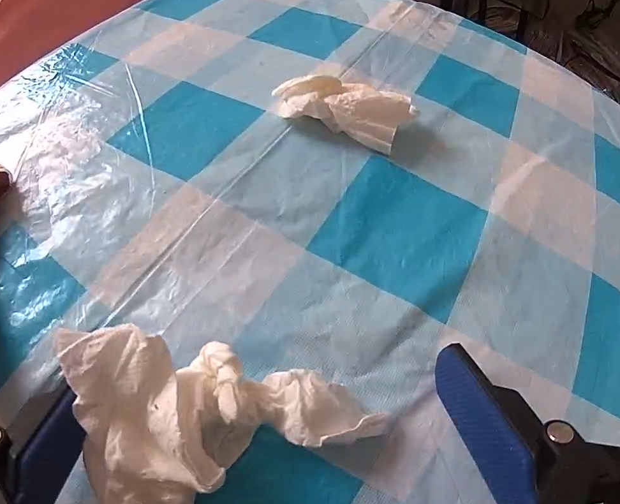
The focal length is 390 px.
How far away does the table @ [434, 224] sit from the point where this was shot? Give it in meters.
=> 0.144 meters
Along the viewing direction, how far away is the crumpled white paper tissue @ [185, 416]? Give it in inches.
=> 3.3 inches
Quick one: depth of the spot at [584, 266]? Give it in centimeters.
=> 13.7 centimeters
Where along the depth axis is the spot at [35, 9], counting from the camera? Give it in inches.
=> 8.2 inches
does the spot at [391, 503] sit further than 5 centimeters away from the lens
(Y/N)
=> Y
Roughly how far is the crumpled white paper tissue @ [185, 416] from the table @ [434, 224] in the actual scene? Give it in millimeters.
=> 108 millimeters
